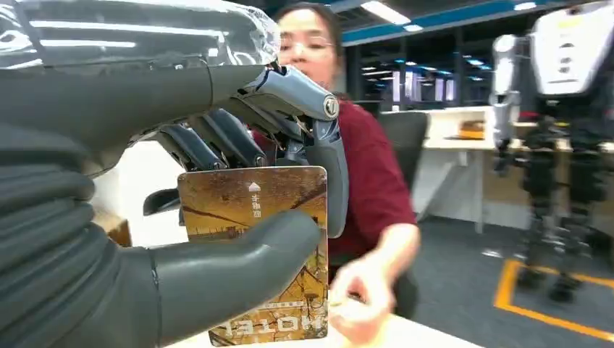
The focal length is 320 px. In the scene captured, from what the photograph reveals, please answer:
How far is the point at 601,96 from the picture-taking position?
4.883ft

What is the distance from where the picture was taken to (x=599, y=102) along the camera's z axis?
1492 millimetres
